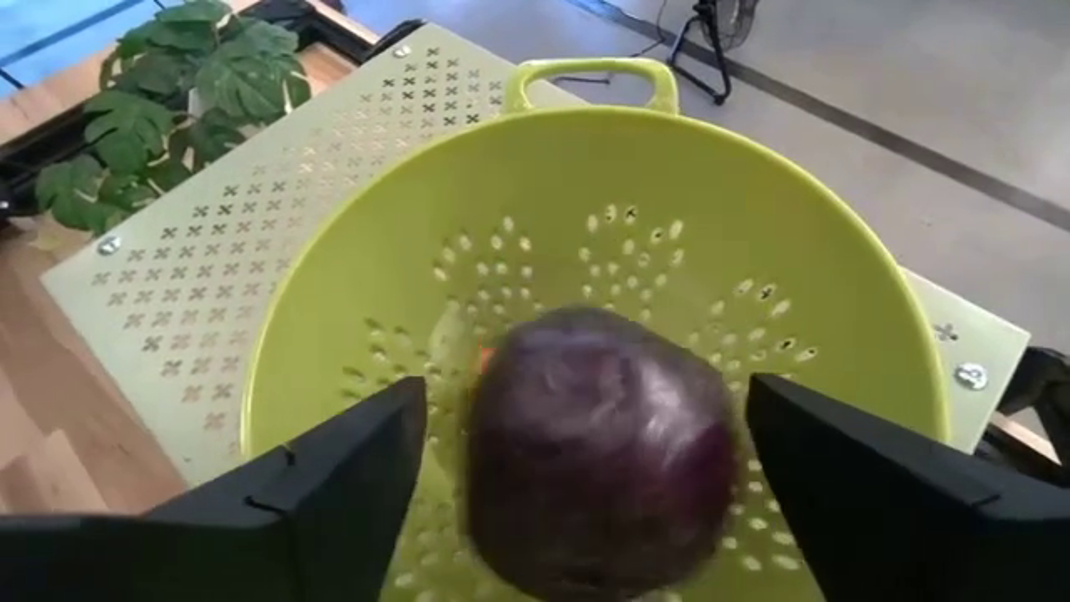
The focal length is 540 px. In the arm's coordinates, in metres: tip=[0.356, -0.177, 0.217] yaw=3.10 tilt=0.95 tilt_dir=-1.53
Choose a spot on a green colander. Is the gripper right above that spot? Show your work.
Green colander: at (619, 208)
Where the gripper would land: (598, 394)
Gap right in the picture ~ 0.009 m
Gap up in the picture ~ 0.073 m
Picture right, in the arm's axes = (cos(yaw), sin(yaw)) = (cos(3.10), sin(3.10)) = (-0.999, 0.042)
Picture up, in the arm's axes = (-sin(yaw), cos(yaw)) = (-0.042, -0.999)
Move = gap right * picture right + gap up * picture up = 0.009 * (-0.999, 0.042) + 0.073 * (-0.042, -0.999) = (-0.012, -0.073) m
Target = tip + move = (0.356, -0.177) + (-0.012, -0.073) = (0.344, -0.250) m
Length of the move = sqrt((-0.012)**2 + (-0.073)**2) = 0.074 m
Lined up (within 0.02 m)? 0.074 >= 0.02, so no
